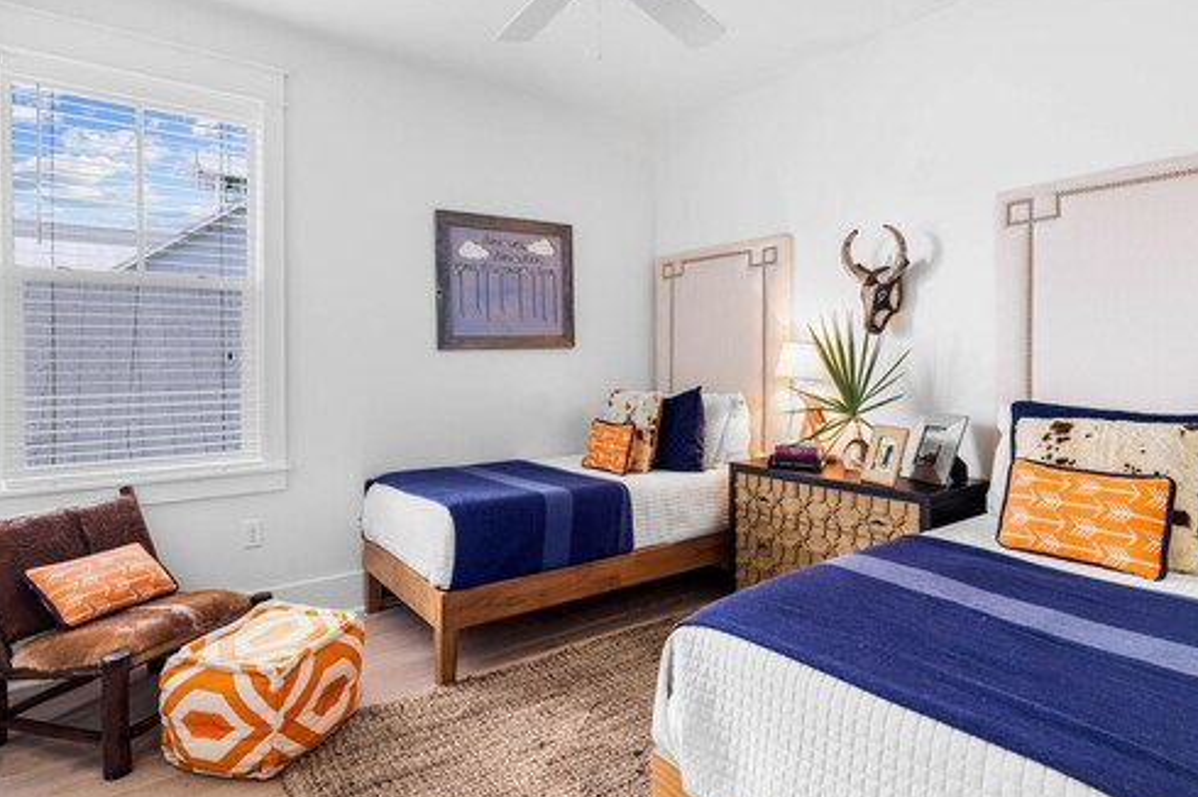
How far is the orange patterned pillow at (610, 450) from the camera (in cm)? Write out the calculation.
Endpoints: (623, 422), (611, 474)
Actual size ≈ 27.0 cm
Size in the image = √((623 − 611)² + (474 − 422)²) = 53 px
Focal length ≈ 710 px
Distance = focal length × actual size / size in the image = 710 × 27.0 / 53 = 361.7 cm
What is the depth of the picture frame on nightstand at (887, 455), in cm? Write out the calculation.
Endpoints: (892, 425), (877, 484)
Actual size ≈ 24.7 cm
Size in the image = √((892 − 877)² + (484 − 425)²) = 61 px
Distance = focal length × actual size / size in the image = 710 × 24.7 / 61 = 287.5 cm
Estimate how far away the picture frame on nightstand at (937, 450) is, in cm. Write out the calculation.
Endpoints: (944, 414), (927, 486)
Actual size ≈ 29.5 cm
Size in the image = √((944 − 927)² + (486 − 414)²) = 74 px
Distance = focal length × actual size / size in the image = 710 × 29.5 / 74 = 283.0 cm
